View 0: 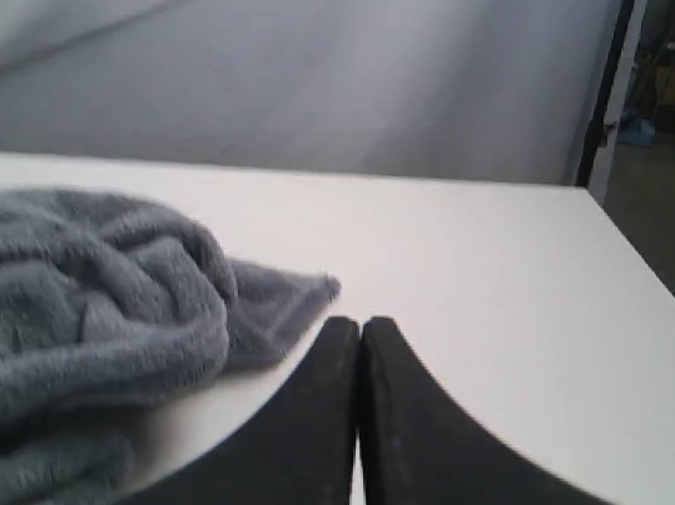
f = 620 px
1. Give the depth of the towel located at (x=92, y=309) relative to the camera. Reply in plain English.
33.8 centimetres from the camera.
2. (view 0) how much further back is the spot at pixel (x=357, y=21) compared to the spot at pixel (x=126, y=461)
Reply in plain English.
Estimated 77.4 centimetres.
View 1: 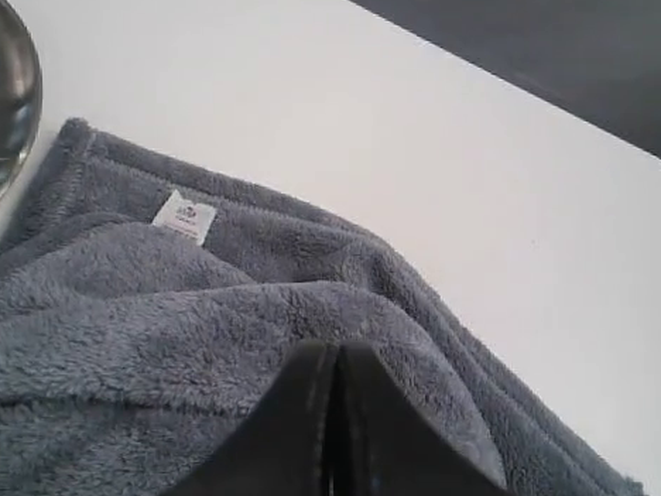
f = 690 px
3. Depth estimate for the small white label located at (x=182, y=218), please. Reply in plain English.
Approximately 37.5 centimetres.
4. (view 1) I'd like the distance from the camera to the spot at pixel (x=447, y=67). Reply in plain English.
The spot at pixel (x=447, y=67) sits about 49.5 centimetres away.
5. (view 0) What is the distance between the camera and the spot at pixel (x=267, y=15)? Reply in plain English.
108.3 centimetres or so.
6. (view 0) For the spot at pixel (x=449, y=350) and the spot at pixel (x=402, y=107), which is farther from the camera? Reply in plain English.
The spot at pixel (x=402, y=107) is more distant.
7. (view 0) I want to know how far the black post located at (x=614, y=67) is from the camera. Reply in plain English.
Estimated at 102.4 centimetres.
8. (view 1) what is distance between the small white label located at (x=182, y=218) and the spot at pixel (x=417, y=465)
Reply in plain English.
Close to 31.4 centimetres.
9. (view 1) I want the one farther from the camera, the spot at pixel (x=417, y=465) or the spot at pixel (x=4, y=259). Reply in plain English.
The spot at pixel (x=4, y=259) is more distant.
